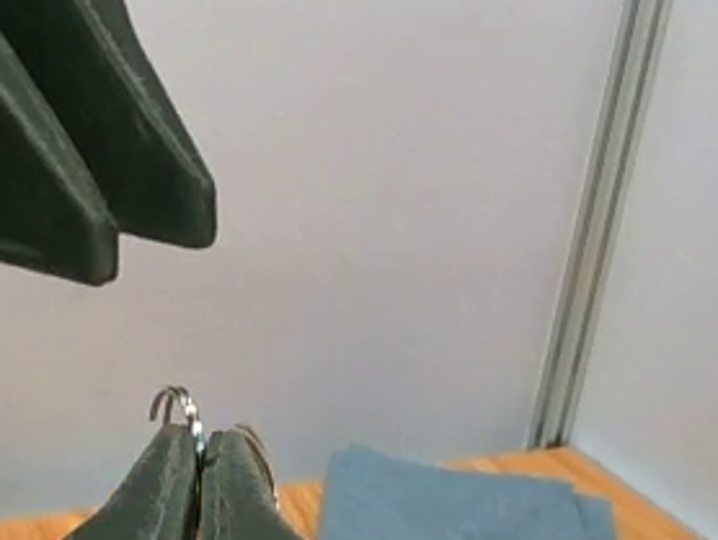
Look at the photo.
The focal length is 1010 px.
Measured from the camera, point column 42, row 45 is 19 cm away.
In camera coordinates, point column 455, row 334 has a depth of 101 cm.
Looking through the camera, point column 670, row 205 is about 97 cm away.
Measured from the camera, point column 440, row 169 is 94 cm away.
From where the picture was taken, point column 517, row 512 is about 86 cm away.
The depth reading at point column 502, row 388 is 106 cm.
